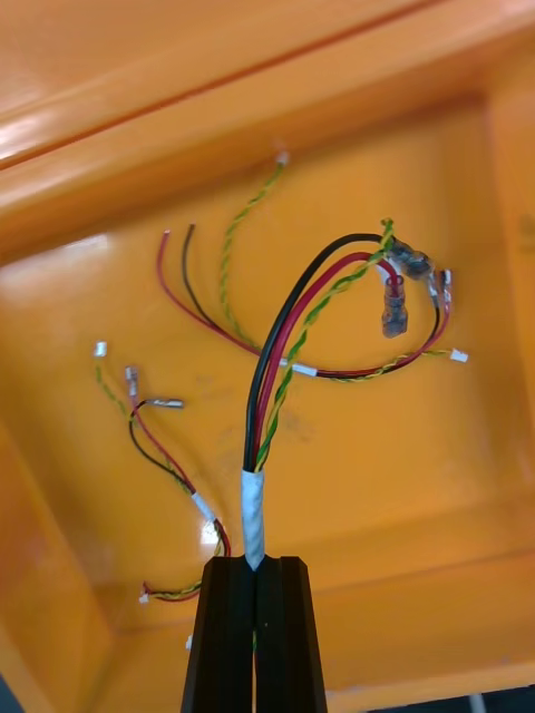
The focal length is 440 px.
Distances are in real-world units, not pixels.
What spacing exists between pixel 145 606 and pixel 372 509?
0.172 m

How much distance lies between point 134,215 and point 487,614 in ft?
0.966

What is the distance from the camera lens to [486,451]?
256 millimetres

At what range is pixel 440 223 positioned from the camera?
8.61 inches

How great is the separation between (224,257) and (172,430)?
0.105 m

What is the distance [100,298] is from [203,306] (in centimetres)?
5.6

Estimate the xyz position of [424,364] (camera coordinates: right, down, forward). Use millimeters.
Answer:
(91, 5, 241)

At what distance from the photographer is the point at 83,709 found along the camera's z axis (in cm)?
26.3

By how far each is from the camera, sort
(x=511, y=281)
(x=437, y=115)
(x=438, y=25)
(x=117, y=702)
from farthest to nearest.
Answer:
(x=117, y=702) > (x=511, y=281) > (x=437, y=115) > (x=438, y=25)

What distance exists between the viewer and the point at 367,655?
0.248 m

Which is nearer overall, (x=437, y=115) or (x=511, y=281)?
(x=437, y=115)

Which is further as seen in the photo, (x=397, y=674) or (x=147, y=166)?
(x=397, y=674)

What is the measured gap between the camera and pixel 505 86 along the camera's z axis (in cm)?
19.0

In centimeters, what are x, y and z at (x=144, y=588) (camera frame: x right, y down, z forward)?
(-7.8, 15.9, 29.8)

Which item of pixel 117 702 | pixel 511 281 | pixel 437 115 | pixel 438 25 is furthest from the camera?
pixel 117 702

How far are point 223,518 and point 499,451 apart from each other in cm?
17.1

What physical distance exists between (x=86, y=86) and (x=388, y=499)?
0.257 meters

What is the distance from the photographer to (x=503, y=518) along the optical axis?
10.60 inches

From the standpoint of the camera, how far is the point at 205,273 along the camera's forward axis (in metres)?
0.231

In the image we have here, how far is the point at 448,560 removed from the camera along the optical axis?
28.1cm

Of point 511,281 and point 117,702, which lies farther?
point 117,702

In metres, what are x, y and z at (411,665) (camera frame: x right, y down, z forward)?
(0.084, 0.168, 0.236)

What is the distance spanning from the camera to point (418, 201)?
21.6cm
